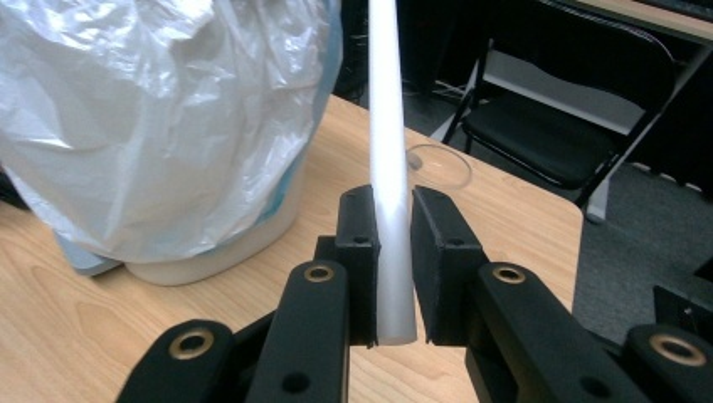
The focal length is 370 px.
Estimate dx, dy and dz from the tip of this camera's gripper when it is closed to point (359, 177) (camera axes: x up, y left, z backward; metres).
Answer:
(0.038, 0.005, -0.370)

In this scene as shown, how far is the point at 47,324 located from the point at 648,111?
103.5 centimetres

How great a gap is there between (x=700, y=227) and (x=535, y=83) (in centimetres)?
96.7

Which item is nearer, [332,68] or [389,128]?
[389,128]

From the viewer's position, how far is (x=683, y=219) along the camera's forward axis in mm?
1637

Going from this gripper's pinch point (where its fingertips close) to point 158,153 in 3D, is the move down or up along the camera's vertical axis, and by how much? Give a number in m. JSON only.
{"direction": "up", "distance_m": 0.031}

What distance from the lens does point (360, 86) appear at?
2.004 metres

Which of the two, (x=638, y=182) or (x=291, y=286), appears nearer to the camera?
(x=291, y=286)

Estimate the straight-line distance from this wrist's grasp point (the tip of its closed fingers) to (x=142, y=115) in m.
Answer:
0.134

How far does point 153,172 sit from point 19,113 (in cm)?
6.6

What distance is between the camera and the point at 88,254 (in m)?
0.296

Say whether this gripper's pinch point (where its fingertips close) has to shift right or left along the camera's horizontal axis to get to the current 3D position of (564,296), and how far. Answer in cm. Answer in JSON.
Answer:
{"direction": "right", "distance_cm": 21.5}

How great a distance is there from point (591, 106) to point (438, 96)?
0.766 metres

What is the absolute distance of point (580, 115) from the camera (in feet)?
5.631

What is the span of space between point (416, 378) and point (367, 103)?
176.9 centimetres

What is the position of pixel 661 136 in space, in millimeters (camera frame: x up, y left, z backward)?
(312, -1483, -1758)

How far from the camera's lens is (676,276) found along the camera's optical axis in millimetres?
1349

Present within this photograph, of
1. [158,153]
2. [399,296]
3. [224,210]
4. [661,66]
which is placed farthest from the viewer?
[661,66]

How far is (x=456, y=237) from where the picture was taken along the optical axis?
7.8 cm

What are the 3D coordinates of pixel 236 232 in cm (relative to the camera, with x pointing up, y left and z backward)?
(-2.3, 8.7, -26.6)

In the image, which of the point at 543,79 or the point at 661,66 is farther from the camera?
the point at 543,79

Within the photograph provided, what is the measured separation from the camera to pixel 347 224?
3.36 inches

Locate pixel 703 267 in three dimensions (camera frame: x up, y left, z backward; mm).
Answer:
(-225, -1167, -1219)

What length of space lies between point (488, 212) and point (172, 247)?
1.223ft

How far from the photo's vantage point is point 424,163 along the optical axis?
21.00 inches

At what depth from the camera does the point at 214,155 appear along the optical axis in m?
0.212

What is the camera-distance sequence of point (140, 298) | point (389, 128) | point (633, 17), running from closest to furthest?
1. point (389, 128)
2. point (140, 298)
3. point (633, 17)
